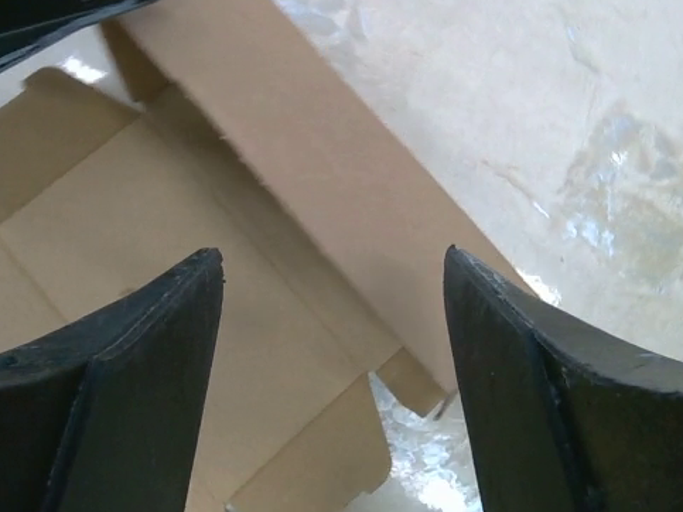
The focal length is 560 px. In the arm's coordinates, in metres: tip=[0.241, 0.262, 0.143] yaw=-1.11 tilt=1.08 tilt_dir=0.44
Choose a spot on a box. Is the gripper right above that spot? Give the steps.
Box: pixel (255, 157)
Spot straight below the gripper: (328, 268)
Offset right in the image ≈ -0.024 m
Offset up in the image ≈ 0.035 m
Image right, in the arm's axes = (cos(yaw), sin(yaw)) = (cos(-1.11), sin(-1.11)) = (0.445, -0.896)
Image up, in the arm's axes = (-sin(yaw), cos(yaw)) = (0.896, 0.445)
Move = offset right × image right + offset up × image up = -0.024 × (0.445, -0.896) + 0.035 × (0.896, 0.445) = (0.021, 0.037) m
Target = tip + move = (0.241, 0.262) + (0.021, 0.037) = (0.262, 0.299) m
Length of the move = √(0.021² + 0.037²) = 0.043 m
Lined up (within 0.02 m)? 0.043 ≥ 0.02, so no
